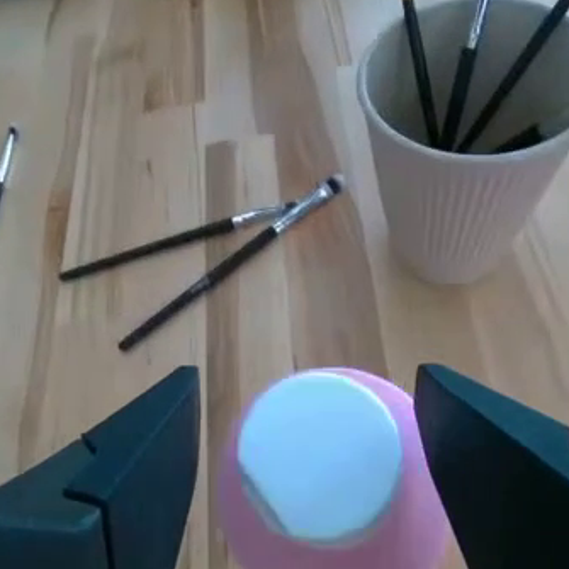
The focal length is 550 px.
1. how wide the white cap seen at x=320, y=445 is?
I'd put it at 0.027 metres.
